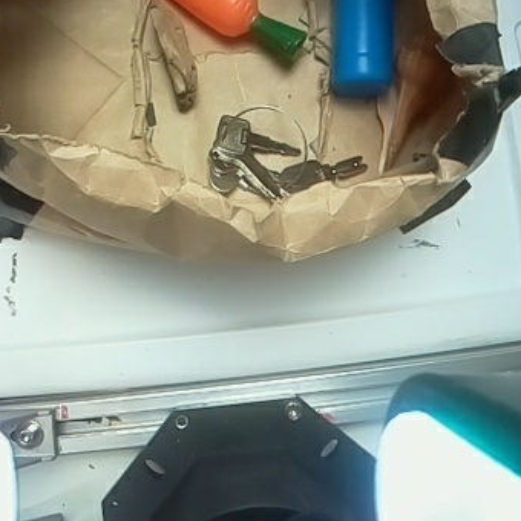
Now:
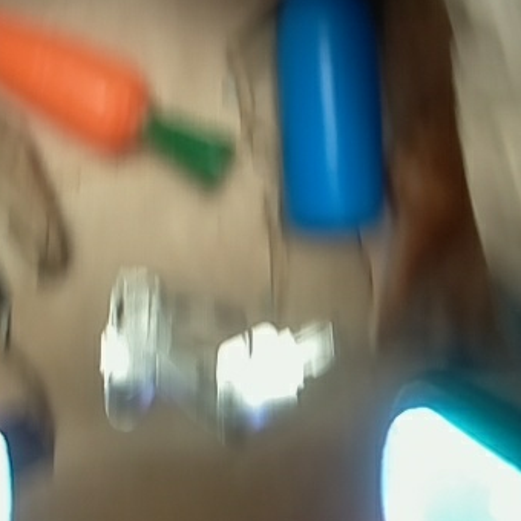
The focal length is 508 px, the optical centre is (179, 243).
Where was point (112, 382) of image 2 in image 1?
[213, 173]
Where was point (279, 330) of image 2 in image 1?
[321, 158]
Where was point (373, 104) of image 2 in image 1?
[387, 19]
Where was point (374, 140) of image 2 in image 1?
[387, 38]
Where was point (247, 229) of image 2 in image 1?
[307, 96]
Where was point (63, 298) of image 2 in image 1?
[188, 122]
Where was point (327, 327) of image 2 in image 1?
[351, 160]
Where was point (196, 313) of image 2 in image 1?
[270, 141]
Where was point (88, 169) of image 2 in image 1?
[214, 50]
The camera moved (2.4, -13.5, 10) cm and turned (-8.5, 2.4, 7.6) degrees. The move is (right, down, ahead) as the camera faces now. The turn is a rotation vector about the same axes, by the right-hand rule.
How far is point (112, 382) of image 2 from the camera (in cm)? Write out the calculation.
In image 1: (213, 173)
Lens distortion: small
Without the rotation = (213, 173) rotated by (8.5, -2.4, -7.6) degrees = (178, 92)
Shift in y = 92 − 382 = -290 px
Pixels from centre = 92 − 243 = -151 px
Depth = (focal length × move down − pixels from centre × move ahead) / shift = (508 × (-13.5) − (-151) × 10) / (-290) = (-6858 − (-1510)) / (-290) = -5348 / (-290) = 18.4 cm
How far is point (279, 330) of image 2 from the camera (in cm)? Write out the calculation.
In image 1: (321, 158)
Lens distortion: small
Without the rotation = (321, 158) rotated by (8.5, -2.4, -7.6) degrees = (286, 62)
Shift in y = 62 − 330 = -268 px
Pixels from centre = 62 − 243 = -181 px
Depth = (focal length × move down − pixels from centre × move ahead) / shift = (508 × (-13.5) − (-181) × 10) / (-268) = (-6858 − (-1810)) / (-268) = -5048 / (-268) = 18.8 cm
